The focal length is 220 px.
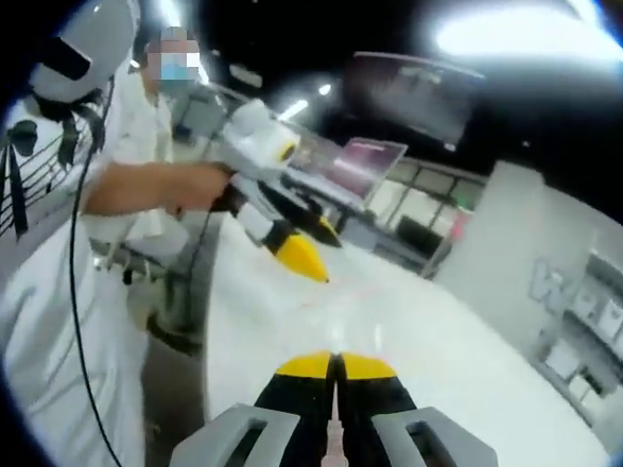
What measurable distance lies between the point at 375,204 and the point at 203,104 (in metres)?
4.305

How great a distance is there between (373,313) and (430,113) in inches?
24.99

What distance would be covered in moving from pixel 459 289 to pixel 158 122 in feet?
10.588

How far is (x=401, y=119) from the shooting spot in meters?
0.639

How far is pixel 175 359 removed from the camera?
0.298 meters

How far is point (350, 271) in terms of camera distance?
49.3cm

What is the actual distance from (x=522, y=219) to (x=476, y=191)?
1242mm

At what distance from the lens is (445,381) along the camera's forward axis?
0.222 metres

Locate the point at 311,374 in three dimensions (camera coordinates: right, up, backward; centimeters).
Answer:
(-0.1, -5.8, -8.0)

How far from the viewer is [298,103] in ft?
13.584

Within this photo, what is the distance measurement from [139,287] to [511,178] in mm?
3766

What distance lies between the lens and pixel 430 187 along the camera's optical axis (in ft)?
12.464

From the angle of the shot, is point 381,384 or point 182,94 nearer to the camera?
point 381,384

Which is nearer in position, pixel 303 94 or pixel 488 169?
pixel 488 169

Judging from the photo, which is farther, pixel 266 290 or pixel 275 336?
pixel 266 290

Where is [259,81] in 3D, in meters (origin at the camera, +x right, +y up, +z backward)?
(-1.115, 3.107, -3.735)

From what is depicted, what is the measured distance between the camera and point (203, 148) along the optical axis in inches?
144.79

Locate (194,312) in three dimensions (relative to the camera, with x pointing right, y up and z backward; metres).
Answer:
(-0.386, -0.248, -0.631)

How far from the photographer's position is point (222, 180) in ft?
0.715

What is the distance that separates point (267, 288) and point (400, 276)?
63.6cm

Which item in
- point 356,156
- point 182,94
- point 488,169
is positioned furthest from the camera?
point 182,94

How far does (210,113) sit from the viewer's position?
372.0 cm

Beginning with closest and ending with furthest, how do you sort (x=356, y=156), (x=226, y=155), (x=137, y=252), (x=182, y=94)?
1. (x=226, y=155)
2. (x=137, y=252)
3. (x=356, y=156)
4. (x=182, y=94)
